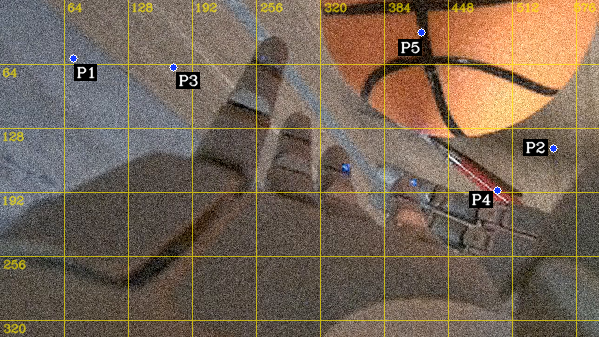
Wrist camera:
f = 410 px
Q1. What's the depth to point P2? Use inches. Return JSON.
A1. {"answer_in": 11.6}

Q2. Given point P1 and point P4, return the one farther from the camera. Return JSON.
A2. {"answer": "point P1"}

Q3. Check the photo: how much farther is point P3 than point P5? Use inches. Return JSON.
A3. {"answer_in": 14.8}

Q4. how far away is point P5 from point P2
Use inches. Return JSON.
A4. {"answer_in": 9.6}

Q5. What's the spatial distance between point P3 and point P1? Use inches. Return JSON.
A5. {"answer_in": 4.4}

